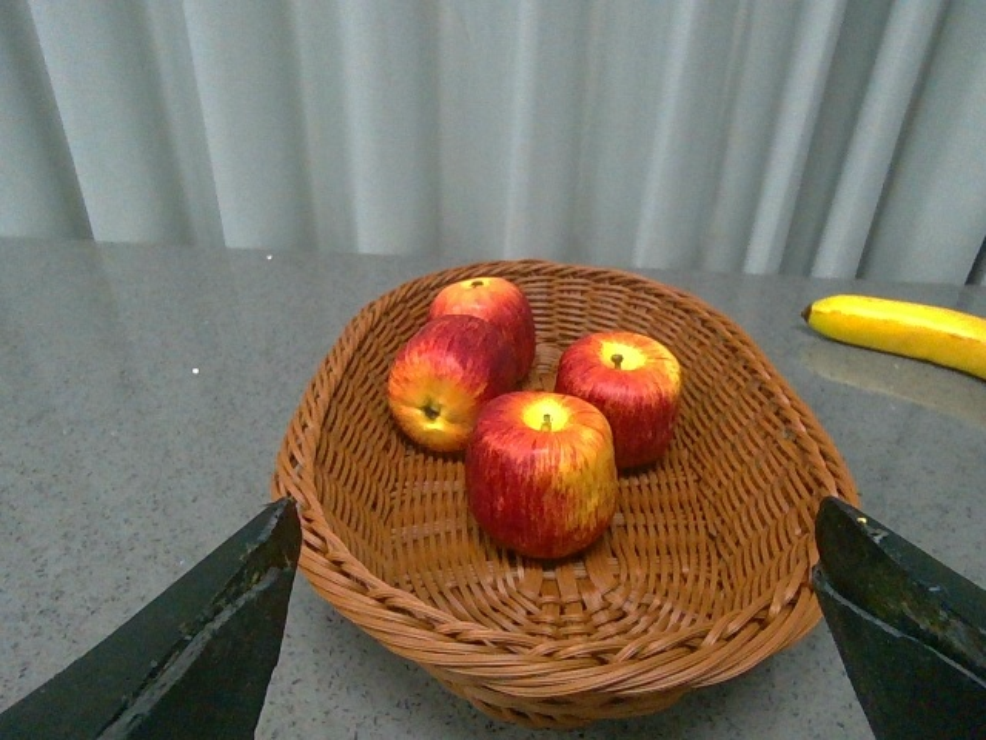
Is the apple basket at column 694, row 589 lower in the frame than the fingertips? Yes.
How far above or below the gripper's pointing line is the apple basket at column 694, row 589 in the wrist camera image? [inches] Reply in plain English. Roughly 5.5 inches down.
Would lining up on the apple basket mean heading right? yes
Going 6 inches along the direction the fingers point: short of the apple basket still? no
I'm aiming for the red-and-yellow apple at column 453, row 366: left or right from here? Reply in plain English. Pretty sure it's left.
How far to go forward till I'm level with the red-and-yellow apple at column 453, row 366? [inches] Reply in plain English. 7.6 inches forward.
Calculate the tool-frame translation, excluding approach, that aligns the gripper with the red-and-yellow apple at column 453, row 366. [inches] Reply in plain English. Go 1.1 inches left and 3.1 inches down.
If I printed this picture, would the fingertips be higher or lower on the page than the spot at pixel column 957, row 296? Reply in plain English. In the picture, the fingertips appear lower than the spot at pixel column 957, row 296.
